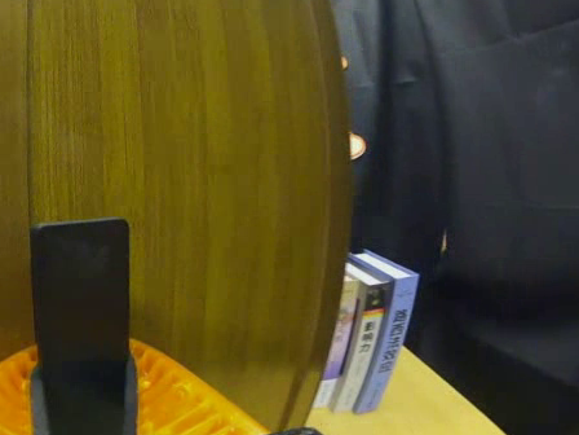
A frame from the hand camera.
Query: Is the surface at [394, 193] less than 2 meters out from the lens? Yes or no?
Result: Yes.
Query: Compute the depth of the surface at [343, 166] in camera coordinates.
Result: 33.2 centimeters.
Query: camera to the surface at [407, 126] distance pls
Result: 107.5 centimeters.
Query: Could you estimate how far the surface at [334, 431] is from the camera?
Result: 52.9 centimeters.
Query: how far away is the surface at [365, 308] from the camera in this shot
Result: 53.2 centimeters.
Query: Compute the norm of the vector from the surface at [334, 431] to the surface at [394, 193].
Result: 73.5 centimeters.
